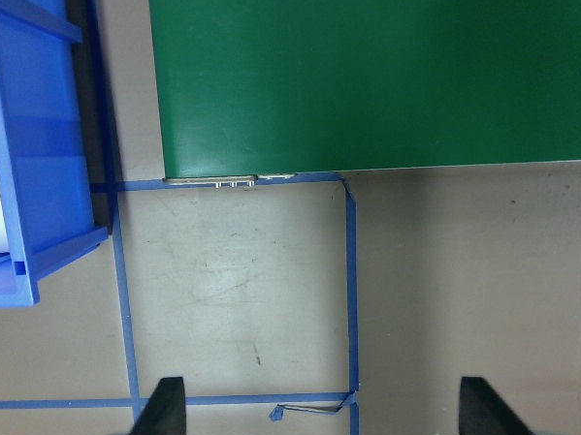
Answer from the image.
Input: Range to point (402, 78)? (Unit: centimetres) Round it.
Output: 37
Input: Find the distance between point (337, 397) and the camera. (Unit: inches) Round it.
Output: 19
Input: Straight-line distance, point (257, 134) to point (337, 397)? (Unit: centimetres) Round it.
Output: 30
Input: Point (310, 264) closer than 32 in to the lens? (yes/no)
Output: yes
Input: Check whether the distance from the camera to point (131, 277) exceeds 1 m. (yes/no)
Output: no
